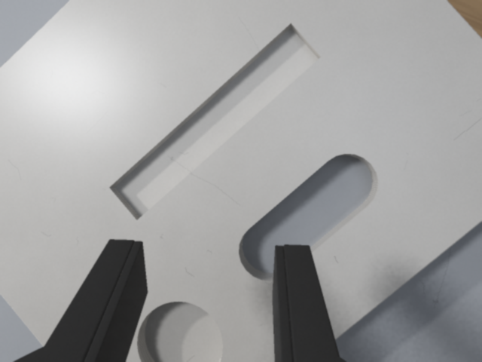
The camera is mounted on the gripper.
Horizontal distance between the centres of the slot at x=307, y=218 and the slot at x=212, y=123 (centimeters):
5 cm
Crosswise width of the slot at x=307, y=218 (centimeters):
2 cm
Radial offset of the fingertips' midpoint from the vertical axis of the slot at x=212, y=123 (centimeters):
4 cm
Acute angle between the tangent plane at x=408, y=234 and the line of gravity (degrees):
90 degrees
